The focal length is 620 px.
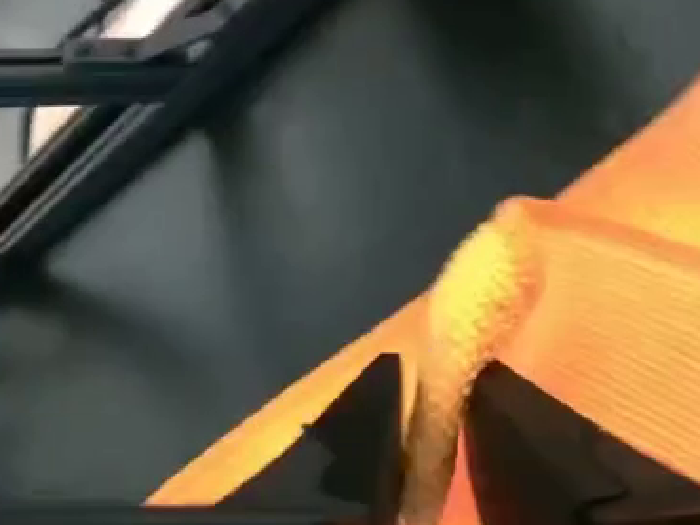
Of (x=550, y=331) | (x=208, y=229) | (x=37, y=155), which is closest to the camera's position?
(x=550, y=331)

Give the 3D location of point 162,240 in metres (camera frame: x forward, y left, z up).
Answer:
(0.300, 0.090, 0.010)

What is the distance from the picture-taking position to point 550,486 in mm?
63

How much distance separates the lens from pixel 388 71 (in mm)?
232

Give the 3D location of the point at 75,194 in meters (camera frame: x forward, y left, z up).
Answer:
(0.368, 0.162, 0.040)

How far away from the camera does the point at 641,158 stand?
0.15m

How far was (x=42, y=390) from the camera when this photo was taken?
0.33 metres

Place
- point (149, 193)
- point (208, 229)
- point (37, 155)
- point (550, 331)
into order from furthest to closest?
point (37, 155)
point (149, 193)
point (208, 229)
point (550, 331)

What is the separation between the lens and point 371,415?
0.252 ft

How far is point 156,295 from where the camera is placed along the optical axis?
284 mm

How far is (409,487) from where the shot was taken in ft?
0.30

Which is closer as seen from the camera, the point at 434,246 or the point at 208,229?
the point at 434,246

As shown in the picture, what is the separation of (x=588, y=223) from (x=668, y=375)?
0.04 m

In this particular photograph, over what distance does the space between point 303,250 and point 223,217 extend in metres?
0.06

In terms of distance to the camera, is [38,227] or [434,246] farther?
[38,227]

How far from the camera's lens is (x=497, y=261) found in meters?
0.11

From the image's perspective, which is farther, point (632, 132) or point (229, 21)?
point (229, 21)

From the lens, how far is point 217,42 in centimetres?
29.9

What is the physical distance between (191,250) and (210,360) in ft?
0.20

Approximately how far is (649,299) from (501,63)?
0.10m

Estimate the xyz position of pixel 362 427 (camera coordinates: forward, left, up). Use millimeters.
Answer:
(73, -2, -20)

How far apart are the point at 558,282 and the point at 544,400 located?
0.07 meters
